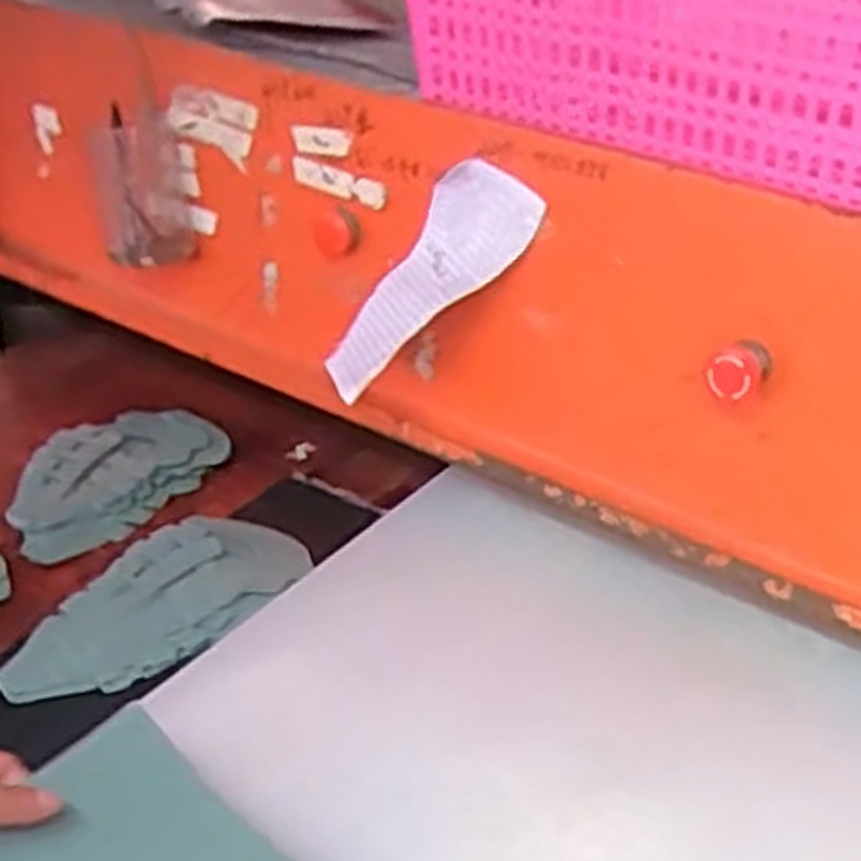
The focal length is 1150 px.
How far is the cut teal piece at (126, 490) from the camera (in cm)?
101.3
